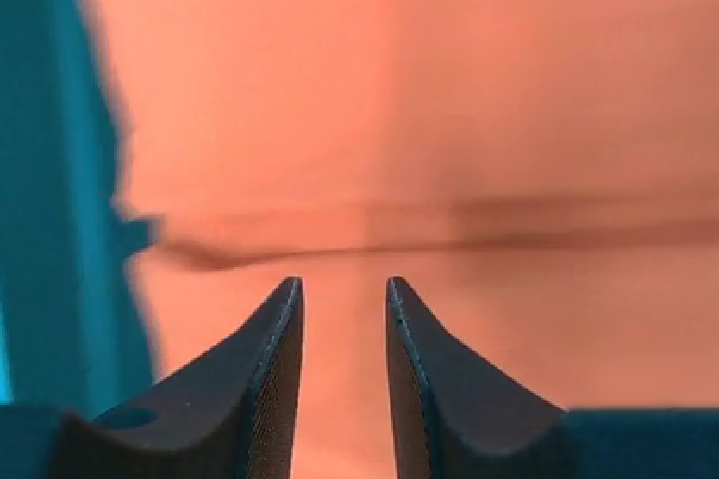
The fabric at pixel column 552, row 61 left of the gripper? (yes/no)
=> no
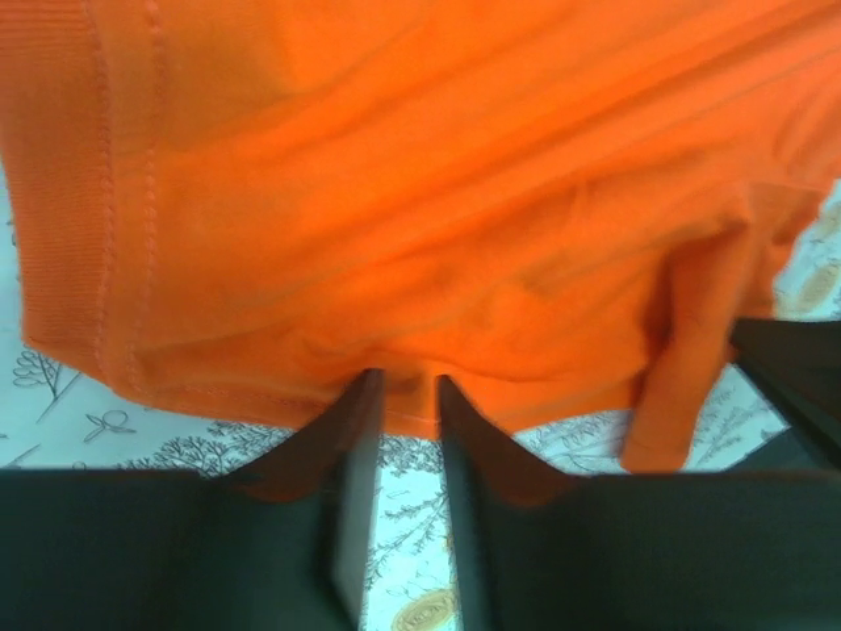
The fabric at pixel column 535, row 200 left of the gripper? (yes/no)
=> no
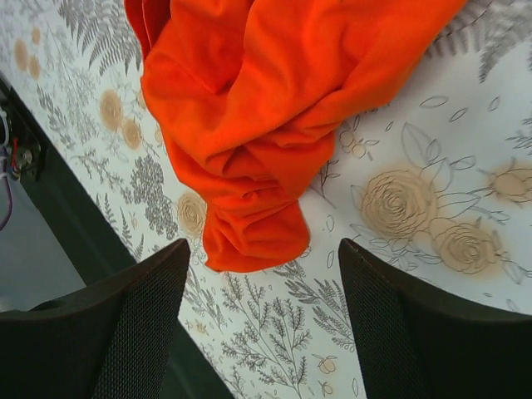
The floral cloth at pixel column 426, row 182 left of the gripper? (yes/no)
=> no
